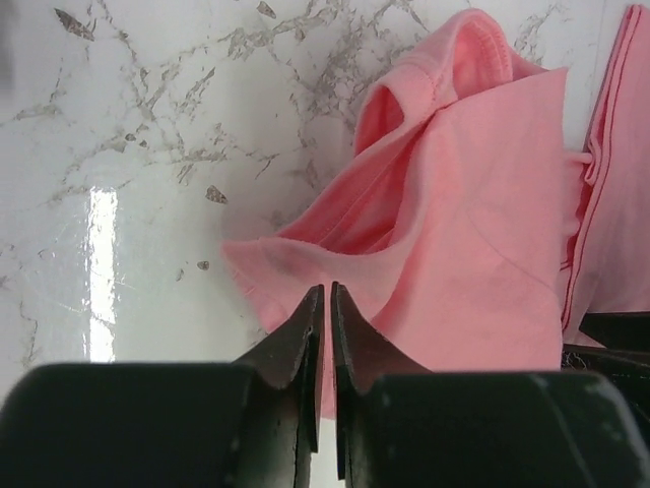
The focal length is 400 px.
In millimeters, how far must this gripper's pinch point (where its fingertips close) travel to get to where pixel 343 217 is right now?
53

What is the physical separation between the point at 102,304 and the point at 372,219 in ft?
0.422

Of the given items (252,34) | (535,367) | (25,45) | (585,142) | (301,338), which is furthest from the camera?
(585,142)

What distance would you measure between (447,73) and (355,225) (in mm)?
76

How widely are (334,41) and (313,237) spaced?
9.9 cm

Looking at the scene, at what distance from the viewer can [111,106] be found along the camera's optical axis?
0.552 feet

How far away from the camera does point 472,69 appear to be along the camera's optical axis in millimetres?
183

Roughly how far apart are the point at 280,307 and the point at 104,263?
0.267ft

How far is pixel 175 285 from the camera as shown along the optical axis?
0.611 ft

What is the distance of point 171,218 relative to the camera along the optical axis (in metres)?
0.182

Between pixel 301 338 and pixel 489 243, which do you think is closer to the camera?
pixel 301 338

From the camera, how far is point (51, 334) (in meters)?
0.171

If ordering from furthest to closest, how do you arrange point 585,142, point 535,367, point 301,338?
point 585,142 > point 535,367 > point 301,338

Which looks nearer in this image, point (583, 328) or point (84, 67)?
point (84, 67)

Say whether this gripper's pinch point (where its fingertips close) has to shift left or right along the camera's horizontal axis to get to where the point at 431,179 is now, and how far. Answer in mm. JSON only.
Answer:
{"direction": "right", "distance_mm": 43}

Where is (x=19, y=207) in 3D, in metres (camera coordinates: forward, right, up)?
(0.161, -0.128, 0.016)

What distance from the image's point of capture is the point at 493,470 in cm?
2.9

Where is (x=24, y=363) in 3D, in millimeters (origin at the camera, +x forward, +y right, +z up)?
(169, -131, -50)

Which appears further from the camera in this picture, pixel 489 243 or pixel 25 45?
pixel 489 243

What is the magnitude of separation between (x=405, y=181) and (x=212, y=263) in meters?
0.098

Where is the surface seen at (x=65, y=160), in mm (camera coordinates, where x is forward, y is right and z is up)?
(165, -111, 36)

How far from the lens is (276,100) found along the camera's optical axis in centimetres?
19.2

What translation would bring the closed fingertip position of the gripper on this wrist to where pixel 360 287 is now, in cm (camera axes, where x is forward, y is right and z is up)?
(1.6, 1.4, 0.2)

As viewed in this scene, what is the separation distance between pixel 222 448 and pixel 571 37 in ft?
1.021

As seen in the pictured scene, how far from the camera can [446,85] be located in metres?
0.156

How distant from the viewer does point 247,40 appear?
0.184 m

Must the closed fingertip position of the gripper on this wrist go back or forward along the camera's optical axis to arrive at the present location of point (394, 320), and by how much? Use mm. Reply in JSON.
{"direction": "forward", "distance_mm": 32}
